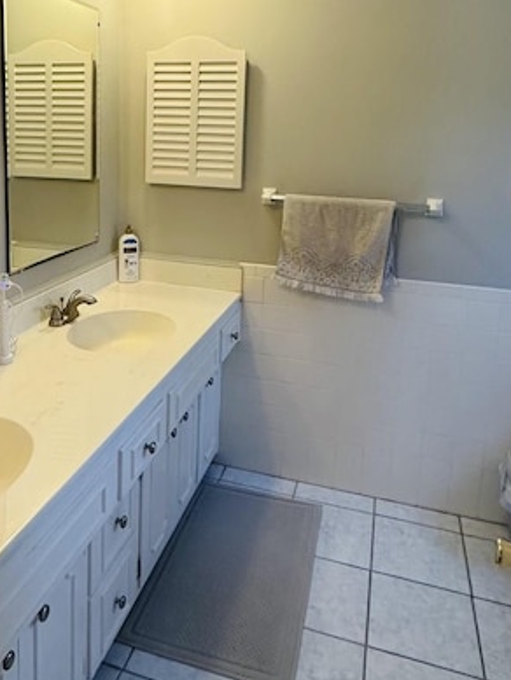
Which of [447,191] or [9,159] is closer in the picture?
[9,159]

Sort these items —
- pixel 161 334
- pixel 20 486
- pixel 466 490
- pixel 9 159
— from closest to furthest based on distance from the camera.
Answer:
pixel 20 486 < pixel 9 159 < pixel 161 334 < pixel 466 490

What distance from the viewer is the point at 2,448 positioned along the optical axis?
1386 mm

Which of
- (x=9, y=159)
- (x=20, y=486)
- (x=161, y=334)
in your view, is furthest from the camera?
(x=161, y=334)

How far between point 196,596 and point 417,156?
5.64 feet

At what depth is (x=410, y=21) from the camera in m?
2.01

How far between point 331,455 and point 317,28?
176cm

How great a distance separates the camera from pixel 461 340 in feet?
7.84

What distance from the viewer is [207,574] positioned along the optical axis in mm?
2209

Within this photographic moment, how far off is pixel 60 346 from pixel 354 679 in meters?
1.27

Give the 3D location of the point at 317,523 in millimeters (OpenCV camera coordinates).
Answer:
(220, 666, 2522)

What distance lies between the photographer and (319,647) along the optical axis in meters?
2.02

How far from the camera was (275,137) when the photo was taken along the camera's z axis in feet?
7.37

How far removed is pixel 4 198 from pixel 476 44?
1722mm

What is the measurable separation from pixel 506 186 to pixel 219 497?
5.45 ft

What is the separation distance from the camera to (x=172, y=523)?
2.10 m

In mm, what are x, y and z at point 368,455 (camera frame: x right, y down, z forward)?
(448, 430, 2645)

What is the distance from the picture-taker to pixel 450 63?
203 cm

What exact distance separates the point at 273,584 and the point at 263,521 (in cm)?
30

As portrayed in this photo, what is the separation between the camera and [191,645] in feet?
6.44

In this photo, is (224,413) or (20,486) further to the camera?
(224,413)

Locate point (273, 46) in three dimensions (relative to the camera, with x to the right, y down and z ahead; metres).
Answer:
(0.08, -1.17, 2.12)
